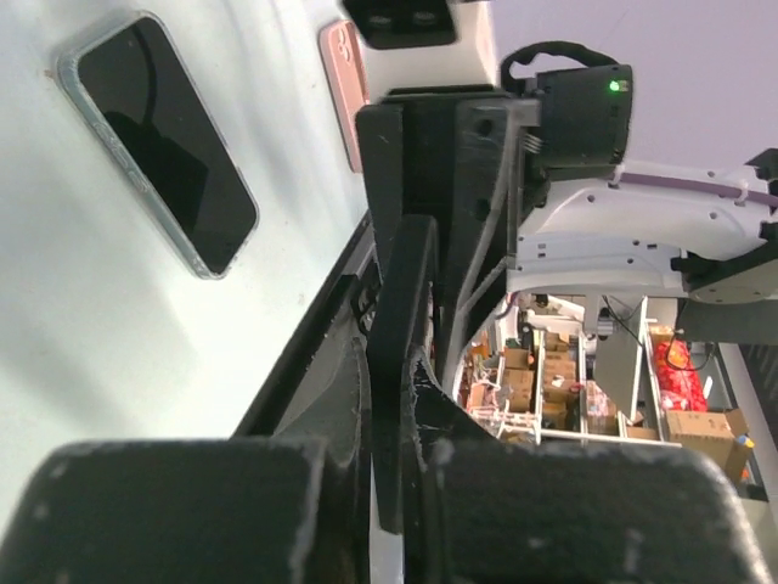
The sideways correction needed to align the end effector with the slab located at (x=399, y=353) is 0.3 cm right.
